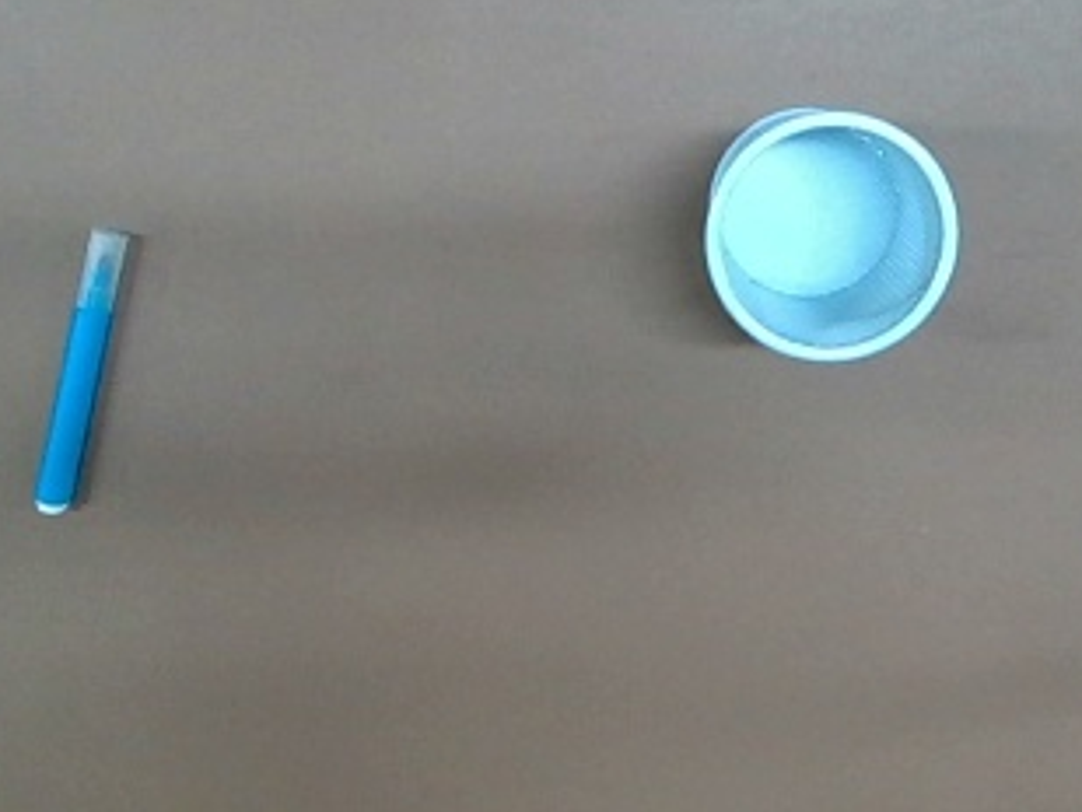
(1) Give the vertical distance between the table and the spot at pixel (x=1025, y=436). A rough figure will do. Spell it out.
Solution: Zero centimetres
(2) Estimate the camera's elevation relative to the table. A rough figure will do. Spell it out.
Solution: Fifty-eight centimetres
